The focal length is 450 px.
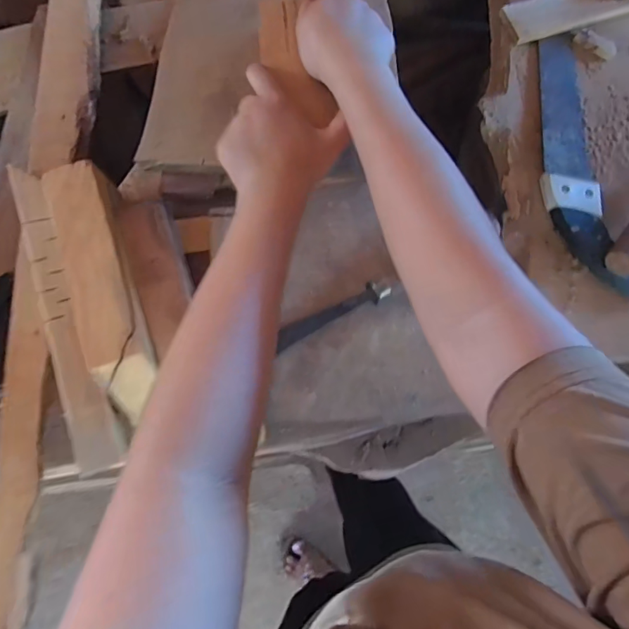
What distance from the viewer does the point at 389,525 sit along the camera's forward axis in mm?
869

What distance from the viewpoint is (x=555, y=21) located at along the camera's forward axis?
0.51 m

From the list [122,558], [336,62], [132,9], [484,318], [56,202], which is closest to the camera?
[122,558]

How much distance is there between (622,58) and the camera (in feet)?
1.69

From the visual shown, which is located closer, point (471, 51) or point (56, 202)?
point (56, 202)

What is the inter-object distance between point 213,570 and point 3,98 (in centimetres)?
55.7

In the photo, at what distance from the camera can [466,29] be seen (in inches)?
25.28

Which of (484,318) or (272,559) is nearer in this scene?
(484,318)

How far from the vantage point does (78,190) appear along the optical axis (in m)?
0.39

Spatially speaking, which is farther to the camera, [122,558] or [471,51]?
[471,51]

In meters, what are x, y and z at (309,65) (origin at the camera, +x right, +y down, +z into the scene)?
(-0.005, -0.210, 0.352)

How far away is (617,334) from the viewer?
1.549 ft

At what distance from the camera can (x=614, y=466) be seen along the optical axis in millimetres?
207

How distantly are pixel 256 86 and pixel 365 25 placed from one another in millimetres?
100

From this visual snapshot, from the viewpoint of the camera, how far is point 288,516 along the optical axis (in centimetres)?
122.1

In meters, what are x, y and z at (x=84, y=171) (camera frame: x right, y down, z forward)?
(-0.208, -0.131, 0.396)

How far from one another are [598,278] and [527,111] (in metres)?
0.21

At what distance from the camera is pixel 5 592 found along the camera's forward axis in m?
0.42

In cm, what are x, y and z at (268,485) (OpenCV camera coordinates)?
(-11.9, 43.3, 123.8)

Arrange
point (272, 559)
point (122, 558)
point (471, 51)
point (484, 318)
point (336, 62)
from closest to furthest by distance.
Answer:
point (122, 558) → point (484, 318) → point (336, 62) → point (471, 51) → point (272, 559)

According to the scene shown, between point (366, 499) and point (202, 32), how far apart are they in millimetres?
806

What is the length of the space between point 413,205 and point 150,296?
10.33 inches

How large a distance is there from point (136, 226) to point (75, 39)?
10.15 inches
